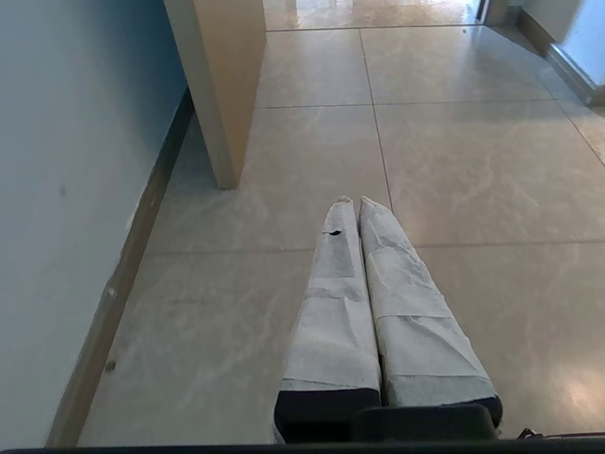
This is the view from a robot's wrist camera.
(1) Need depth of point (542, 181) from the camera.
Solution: About 40.8 in.
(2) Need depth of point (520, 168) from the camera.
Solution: About 42.4 in.
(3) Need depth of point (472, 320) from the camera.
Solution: About 30.8 in.
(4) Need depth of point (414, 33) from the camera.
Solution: About 66.3 in.
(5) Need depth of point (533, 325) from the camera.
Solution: About 30.1 in.
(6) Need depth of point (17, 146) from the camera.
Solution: About 23.1 in.
